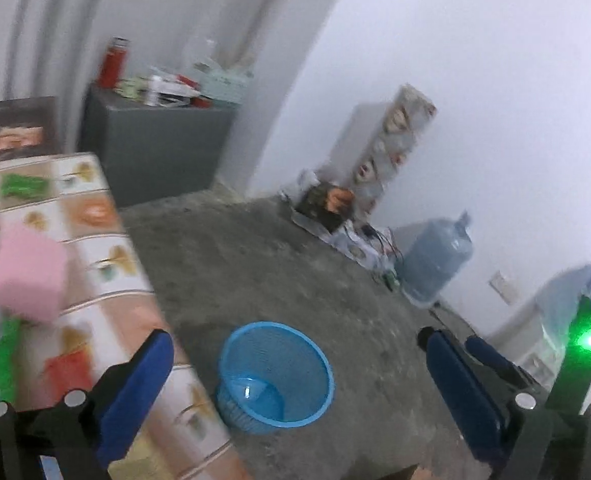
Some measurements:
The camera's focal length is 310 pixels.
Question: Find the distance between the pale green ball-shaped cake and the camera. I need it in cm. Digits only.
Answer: can't see any pale green ball-shaped cake

Question: Please report the distance between the lens and the spot at pixel (x=522, y=68). I need it in cm. Digits only.
Answer: 103.0

Question: Find the depth of the spot at pixel (x=193, y=172). I need it in cm. Digits only.
Answer: 126.7

Question: What's the range from the camera to the pink box? I need it in cm. Digits only.
Answer: 22.0

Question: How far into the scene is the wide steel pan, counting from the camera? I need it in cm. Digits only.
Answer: not visible

